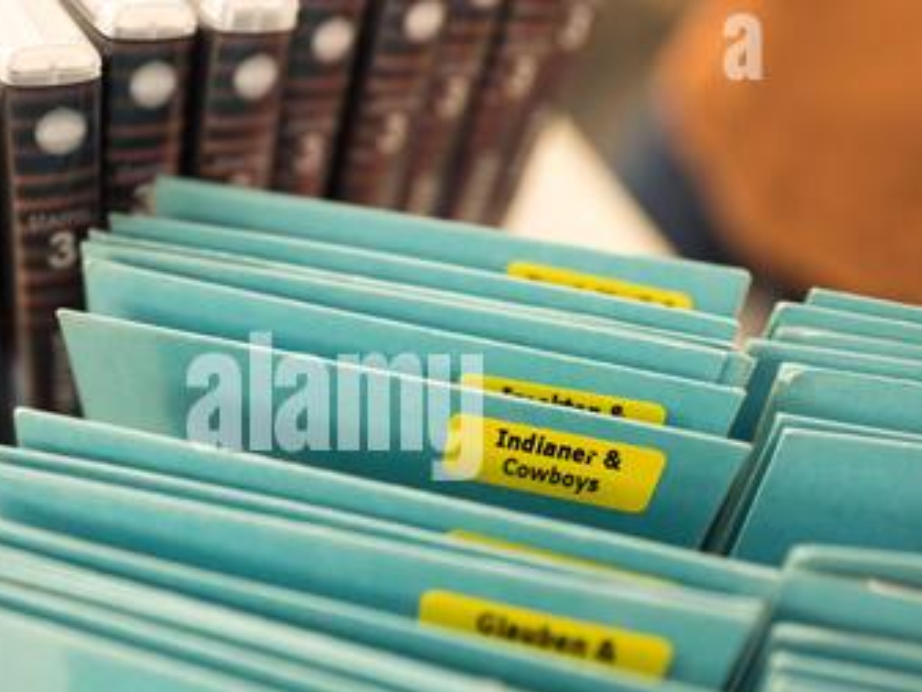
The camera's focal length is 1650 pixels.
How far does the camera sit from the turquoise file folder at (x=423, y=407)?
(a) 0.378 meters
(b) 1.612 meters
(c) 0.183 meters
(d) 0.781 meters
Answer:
(a)
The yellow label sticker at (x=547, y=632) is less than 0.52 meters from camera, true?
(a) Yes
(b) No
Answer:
(a)
